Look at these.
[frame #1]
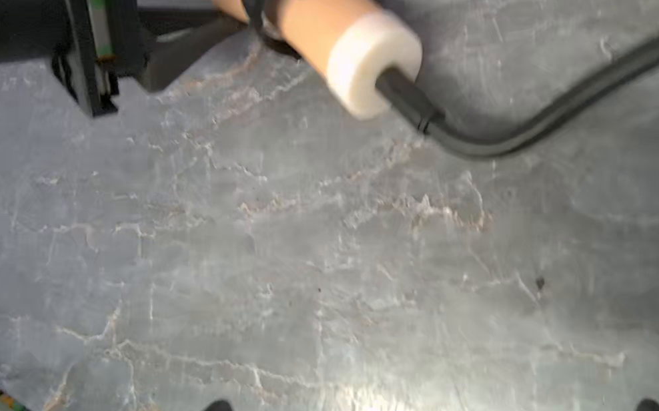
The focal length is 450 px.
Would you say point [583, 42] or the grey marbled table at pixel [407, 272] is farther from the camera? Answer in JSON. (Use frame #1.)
{"answer": "grey marbled table at pixel [407, 272]"}

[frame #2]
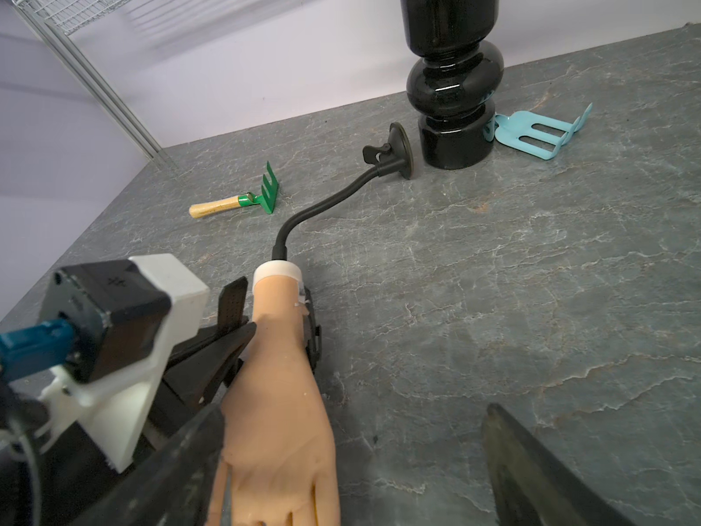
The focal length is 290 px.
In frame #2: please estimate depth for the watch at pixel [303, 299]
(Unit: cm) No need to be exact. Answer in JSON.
{"answer_cm": 27}

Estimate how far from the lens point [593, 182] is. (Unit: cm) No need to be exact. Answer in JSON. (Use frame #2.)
{"answer_cm": 30}

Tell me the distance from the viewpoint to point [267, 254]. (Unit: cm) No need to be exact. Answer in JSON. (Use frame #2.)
{"answer_cm": 39}

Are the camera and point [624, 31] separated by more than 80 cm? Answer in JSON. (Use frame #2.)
{"answer": false}

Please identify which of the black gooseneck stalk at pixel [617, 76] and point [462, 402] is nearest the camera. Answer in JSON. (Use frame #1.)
{"answer": "black gooseneck stalk at pixel [617, 76]"}

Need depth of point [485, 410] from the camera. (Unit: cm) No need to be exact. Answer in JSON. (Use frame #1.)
{"answer_cm": 20}

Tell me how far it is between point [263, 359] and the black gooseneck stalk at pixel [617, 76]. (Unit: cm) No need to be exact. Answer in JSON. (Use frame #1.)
{"answer_cm": 23}

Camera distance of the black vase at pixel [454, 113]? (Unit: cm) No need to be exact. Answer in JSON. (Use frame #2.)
{"answer_cm": 32}

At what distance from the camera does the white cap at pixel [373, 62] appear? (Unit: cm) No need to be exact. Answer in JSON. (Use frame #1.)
{"answer_cm": 21}

